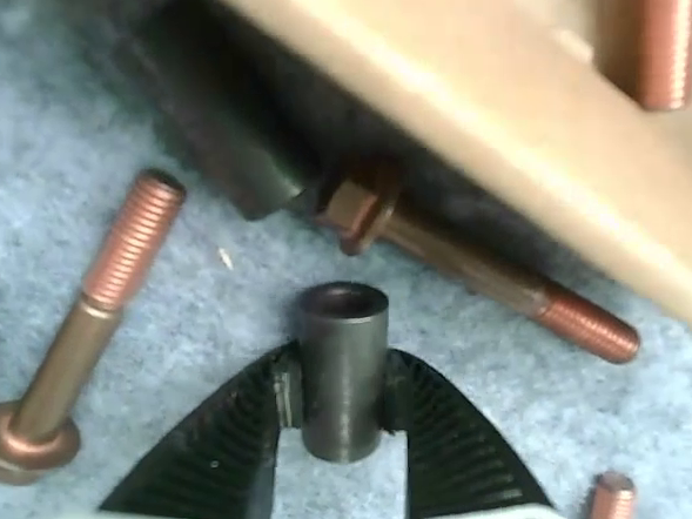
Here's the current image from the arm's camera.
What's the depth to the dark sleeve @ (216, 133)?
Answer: Around 8.0 cm.
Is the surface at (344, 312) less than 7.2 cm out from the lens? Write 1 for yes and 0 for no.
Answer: 0
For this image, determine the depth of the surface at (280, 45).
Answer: Around 8.8 cm.
